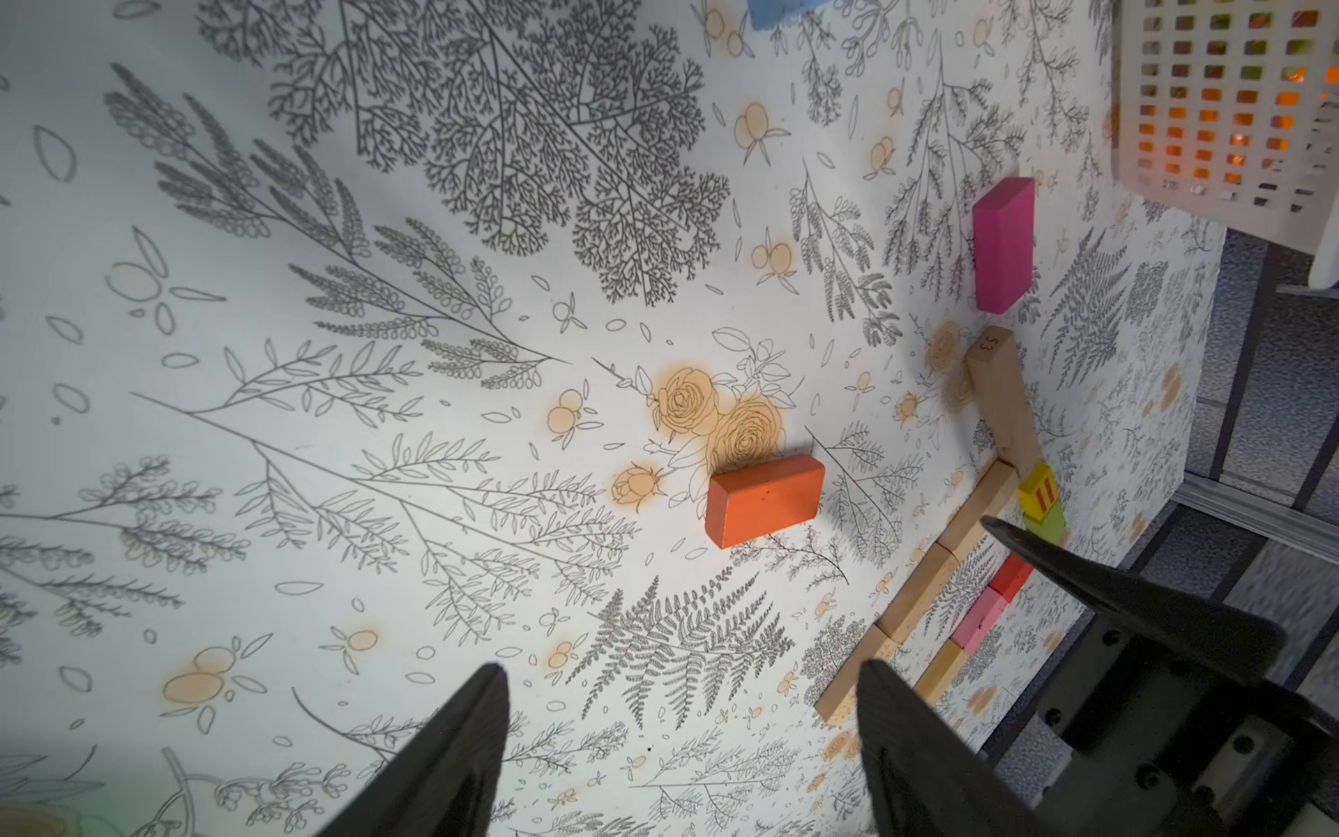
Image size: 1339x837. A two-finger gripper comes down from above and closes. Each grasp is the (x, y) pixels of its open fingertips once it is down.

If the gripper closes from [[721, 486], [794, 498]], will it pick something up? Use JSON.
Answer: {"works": false, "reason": "too_narrow"}

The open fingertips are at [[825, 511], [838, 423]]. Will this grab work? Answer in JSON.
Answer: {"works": false, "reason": "misses"}

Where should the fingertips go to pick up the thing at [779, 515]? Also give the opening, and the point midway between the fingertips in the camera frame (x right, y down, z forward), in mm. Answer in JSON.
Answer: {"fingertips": [[755, 555], [771, 421]], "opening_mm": 73, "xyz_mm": [43, 36, 233]}

